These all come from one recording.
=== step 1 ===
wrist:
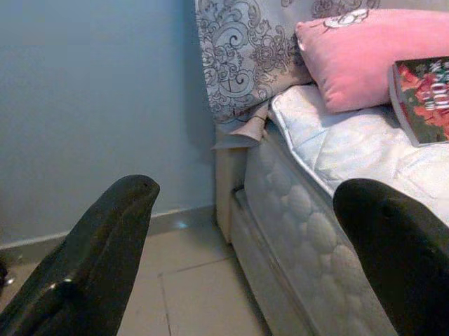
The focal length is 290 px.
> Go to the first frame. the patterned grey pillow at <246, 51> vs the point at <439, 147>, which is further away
The patterned grey pillow at <246, 51>.
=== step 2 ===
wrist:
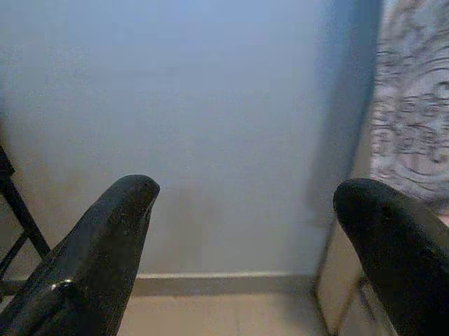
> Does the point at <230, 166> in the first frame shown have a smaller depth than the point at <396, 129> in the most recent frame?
No.
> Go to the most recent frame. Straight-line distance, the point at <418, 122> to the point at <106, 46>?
48.2 cm.
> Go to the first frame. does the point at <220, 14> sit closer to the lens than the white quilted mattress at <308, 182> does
No.
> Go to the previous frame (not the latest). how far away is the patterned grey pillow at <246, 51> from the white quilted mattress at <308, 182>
30.2 cm.
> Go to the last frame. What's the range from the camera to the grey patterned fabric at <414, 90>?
34.6 cm.
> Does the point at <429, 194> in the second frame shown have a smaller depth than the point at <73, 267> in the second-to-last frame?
No.
